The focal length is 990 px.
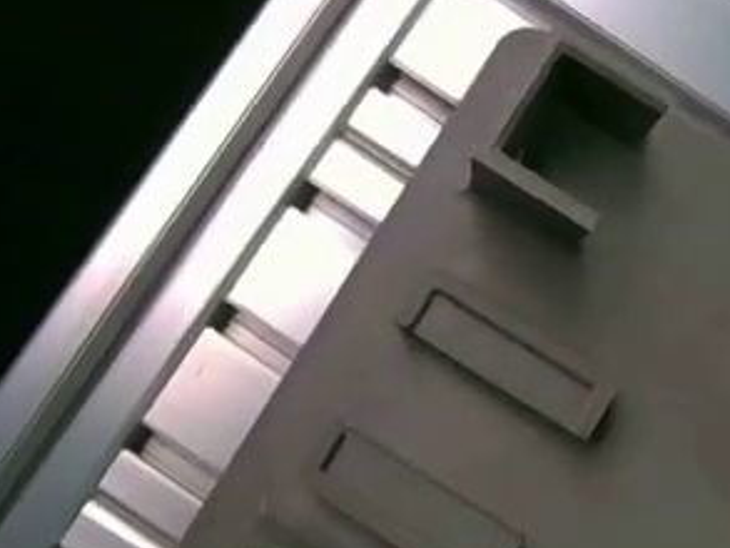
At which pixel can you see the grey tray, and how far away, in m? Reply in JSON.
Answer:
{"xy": [698, 382], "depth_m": 0.253}

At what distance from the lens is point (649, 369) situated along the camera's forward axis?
255mm

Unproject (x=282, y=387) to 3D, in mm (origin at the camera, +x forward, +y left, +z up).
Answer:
(266, 21, -30)

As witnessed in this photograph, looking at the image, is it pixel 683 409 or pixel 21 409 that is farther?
pixel 21 409

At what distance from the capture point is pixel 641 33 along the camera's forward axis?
10.65 inches

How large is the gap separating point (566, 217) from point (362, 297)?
0.065m

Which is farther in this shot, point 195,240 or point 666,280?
point 195,240

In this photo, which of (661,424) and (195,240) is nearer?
(661,424)

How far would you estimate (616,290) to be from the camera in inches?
10.15

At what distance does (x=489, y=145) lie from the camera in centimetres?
22.7

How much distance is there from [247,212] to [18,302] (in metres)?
0.874

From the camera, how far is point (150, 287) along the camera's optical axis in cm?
27.9

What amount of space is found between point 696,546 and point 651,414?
0.037 m

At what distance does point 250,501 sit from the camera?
0.264 meters

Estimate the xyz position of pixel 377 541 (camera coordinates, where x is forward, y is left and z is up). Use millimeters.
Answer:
(259, -3, -70)

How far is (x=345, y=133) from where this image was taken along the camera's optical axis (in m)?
0.278

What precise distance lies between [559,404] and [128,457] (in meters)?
0.117

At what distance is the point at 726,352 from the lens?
0.830ft
